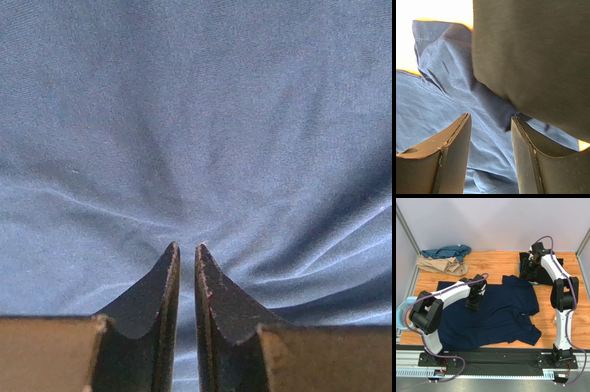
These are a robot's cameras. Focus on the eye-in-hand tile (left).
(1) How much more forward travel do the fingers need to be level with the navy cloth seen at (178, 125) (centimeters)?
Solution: 3
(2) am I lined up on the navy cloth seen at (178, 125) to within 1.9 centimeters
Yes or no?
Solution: no
